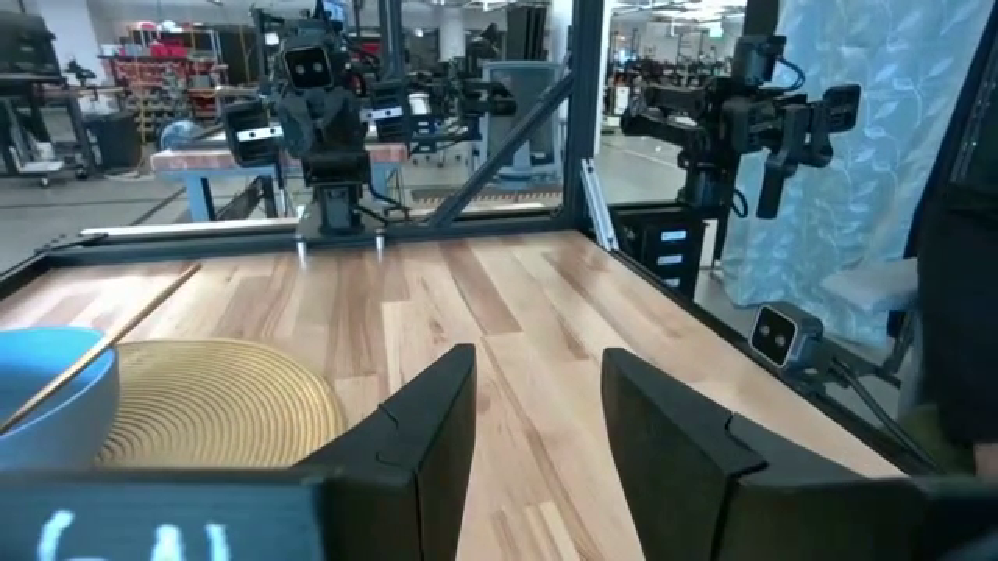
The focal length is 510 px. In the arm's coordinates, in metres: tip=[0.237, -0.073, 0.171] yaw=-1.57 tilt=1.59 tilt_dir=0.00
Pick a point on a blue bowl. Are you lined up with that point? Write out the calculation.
Blue bowl: pixel (56, 438)
Spot straight below the gripper: below the picture
Gap right in the picture ≈ -0.240 m
Gap up in the picture ≈ 0.121 m
Picture right, in the arm's axes = (cos(yaw), sin(yaw)) = (cos(-1.57), sin(-1.57)) = (0.001, -1.000)
Picture up, in the arm's axes = (-sin(yaw), cos(yaw)) = (1.000, 0.001)
Move = gap right * picture right + gap up * picture up = -0.240 * (0.001, -1.000) + 0.121 * (1.000, 0.001) = (0.121, 0.240) m
Goal = tip + move = (0.237, -0.073) + (0.121, 0.240) = (0.358, 0.167) m
Distance to move = sqrt(0.121^2 + 0.240^2) = 0.269 m
Lined up (within 0.02 m)? 0.269 >= 0.02, so no
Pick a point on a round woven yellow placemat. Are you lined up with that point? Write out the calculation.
Round woven yellow placemat: pixel (223, 407)
Spot straight below the gripper: below the picture
Gap right in the picture ≈ -0.219 m
Gap up in the picture ≈ 0.229 m
Picture right, in the arm's axes = (cos(yaw), sin(yaw)) = (cos(-1.57), sin(-1.57)) = (0.001, -1.000)
Picture up, in the arm's axes = (-sin(yaw), cos(yaw)) = (1.000, 0.001)
Move = gap right * picture right + gap up * picture up = -0.219 * (0.001, -1.000) + 0.229 * (1.000, 0.001) = (0.229, 0.219) m
Goal = tip + move = (0.237, -0.073) + (0.229, 0.219) = (0.466, 0.146) m
Distance to move = sqrt(0.229^2 + 0.219^2) = 0.317 m
Lined up (within 0.02 m)? 0.317 >= 0.02, so no
